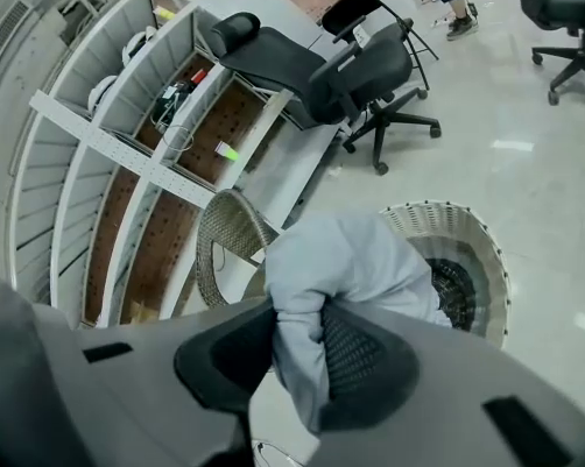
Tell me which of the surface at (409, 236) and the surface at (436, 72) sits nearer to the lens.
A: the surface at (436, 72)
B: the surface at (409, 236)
B
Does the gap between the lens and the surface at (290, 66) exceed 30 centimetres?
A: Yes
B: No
A
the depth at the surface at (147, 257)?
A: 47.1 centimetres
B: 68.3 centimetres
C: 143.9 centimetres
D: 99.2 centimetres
C
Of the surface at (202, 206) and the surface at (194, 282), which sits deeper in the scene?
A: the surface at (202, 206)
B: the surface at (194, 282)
B
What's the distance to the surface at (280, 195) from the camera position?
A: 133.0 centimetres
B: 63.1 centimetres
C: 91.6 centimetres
A
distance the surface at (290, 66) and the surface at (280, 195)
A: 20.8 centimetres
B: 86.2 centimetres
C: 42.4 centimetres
B
